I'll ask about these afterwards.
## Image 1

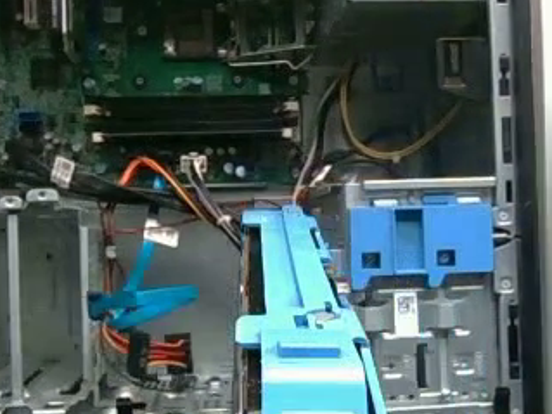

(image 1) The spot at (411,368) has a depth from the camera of 39.1 cm.
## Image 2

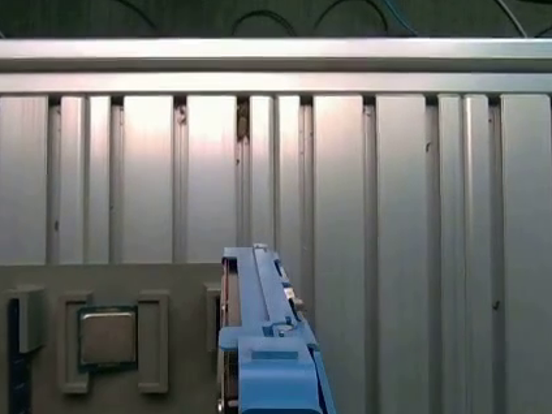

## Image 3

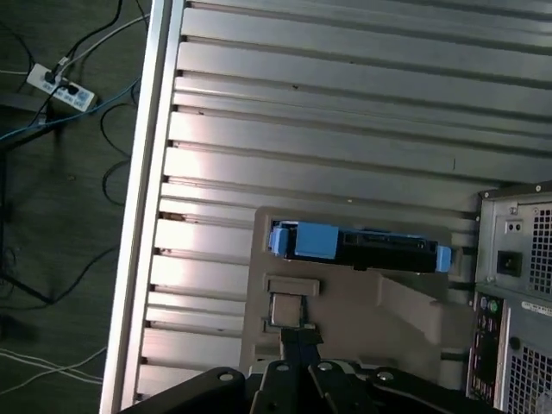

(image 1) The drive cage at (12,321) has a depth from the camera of 37.5 cm.
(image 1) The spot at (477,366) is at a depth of 39.4 cm.
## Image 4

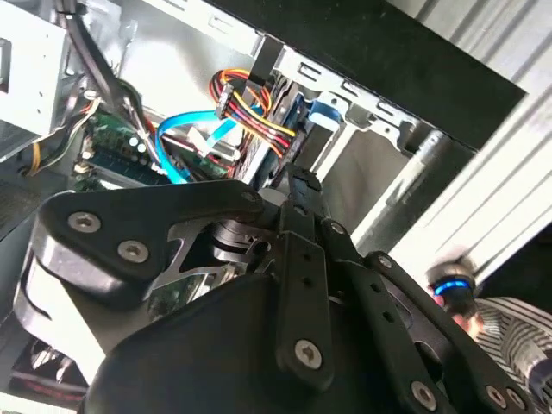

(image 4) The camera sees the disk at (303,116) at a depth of 19.7 cm.
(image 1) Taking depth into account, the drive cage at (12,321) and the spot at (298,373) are 30.8 cm apart.
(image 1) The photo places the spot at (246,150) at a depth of 52.6 cm.
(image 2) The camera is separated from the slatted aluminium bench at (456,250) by 33.6 cm.
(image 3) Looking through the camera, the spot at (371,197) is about 37.8 cm away.
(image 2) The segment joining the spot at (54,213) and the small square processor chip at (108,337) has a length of 8.8 cm.
